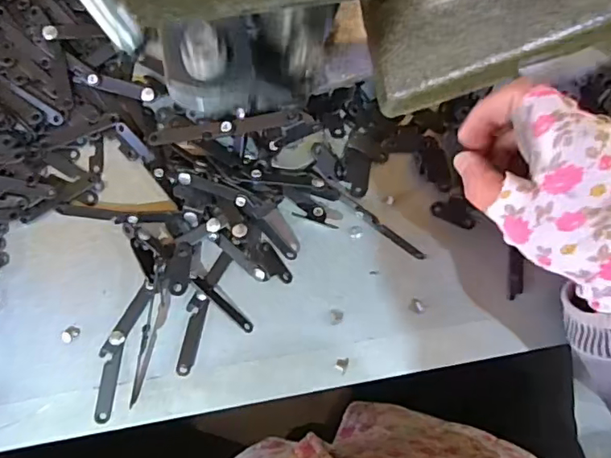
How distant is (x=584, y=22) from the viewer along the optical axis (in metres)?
0.128

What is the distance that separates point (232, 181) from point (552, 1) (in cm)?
21.0

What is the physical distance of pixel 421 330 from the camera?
33.2 cm

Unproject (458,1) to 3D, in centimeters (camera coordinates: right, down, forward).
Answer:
(4.5, -6.7, 15.4)

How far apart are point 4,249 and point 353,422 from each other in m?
0.291

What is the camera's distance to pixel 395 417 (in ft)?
1.465

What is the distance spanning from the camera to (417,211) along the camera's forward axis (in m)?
0.339

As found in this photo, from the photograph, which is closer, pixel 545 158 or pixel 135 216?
pixel 545 158

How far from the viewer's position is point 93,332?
1.062 feet

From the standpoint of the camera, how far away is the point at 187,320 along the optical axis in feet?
1.071

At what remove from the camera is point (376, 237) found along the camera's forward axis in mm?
336

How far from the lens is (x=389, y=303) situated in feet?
1.096

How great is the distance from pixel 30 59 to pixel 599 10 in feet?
1.077

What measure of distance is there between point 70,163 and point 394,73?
23.9cm

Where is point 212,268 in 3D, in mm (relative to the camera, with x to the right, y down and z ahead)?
(-56, 24, 330)

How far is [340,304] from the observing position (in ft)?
1.094

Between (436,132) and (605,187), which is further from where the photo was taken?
(436,132)

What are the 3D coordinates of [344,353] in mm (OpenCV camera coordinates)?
(24, 76, 330)

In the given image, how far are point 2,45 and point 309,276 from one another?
242 mm

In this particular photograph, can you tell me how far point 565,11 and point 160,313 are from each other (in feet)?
0.888

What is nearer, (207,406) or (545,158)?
(545,158)
